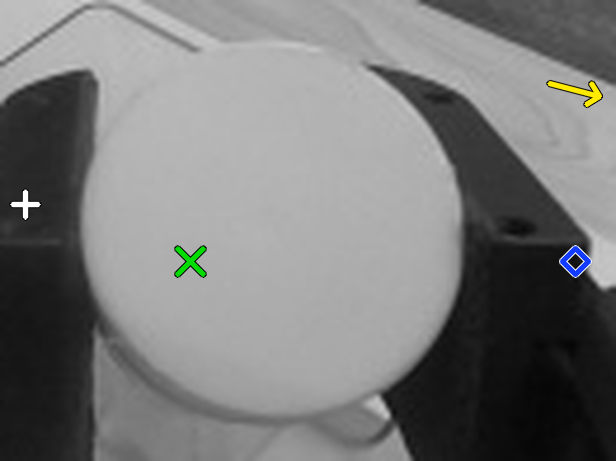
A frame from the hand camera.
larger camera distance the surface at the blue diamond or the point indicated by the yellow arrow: the point indicated by the yellow arrow
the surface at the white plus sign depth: 0.08 m
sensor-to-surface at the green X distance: 0.08 m
